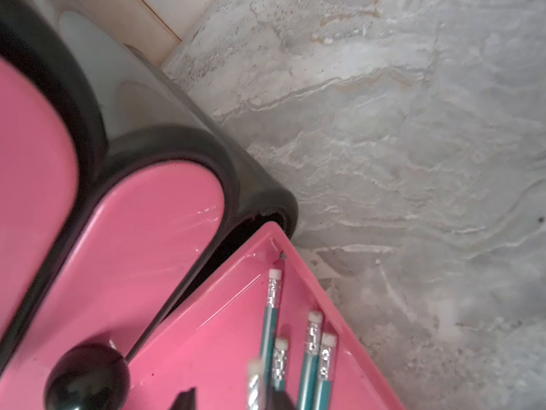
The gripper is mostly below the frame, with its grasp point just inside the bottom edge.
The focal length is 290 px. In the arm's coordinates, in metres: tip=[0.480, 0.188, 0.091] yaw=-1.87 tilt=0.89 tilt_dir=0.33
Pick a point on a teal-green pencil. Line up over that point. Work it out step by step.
Teal-green pencil: pixel (320, 409)
Going straight down, the gripper lands at: (306, 377)
Offset right in the image ≈ 0.006 m
Offset up in the image ≈ -0.013 m
Image right, in the arm's axes = (cos(yaw), sin(yaw)) = (cos(-1.87), sin(-1.87)) = (-0.295, -0.956)
Image up, in the arm's axes = (-sin(yaw), cos(yaw)) = (0.956, -0.295)
Move = offset right × image right + offset up × image up = 0.006 × (-0.295, -0.956) + (-0.013) × (0.956, -0.295) = (-0.014, -0.002) m
New position = tip + move = (0.480, 0.188) + (-0.014, -0.002) = (0.466, 0.186) m
Distance to move = √((-0.014)² + (-0.002)²) = 0.014 m
Lined up before the move (within 0.02 m)? 0.014 < 0.02, so yes
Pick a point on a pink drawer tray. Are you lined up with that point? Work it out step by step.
Pink drawer tray: pixel (198, 352)
Going straight down, the gripper lands at: (306, 377)
Offset right in the image ≈ -0.071 m
Offset up in the image ≈ 0.005 m
Image right, in the arm's axes = (cos(yaw), sin(yaw)) = (cos(-1.87), sin(-1.87)) = (-0.295, -0.956)
Image up, in the arm's axes = (-sin(yaw), cos(yaw)) = (0.956, -0.295)
Move = offset right × image right + offset up × image up = -0.071 × (-0.295, -0.956) + 0.005 × (0.956, -0.295) = (0.026, 0.066) m
New position = tip + move = (0.480, 0.188) + (0.026, 0.066) = (0.506, 0.254) m
Distance to move = √(0.026² + 0.066²) = 0.071 m
Lined up (within 0.02 m)? 0.071 ≥ 0.02, so no
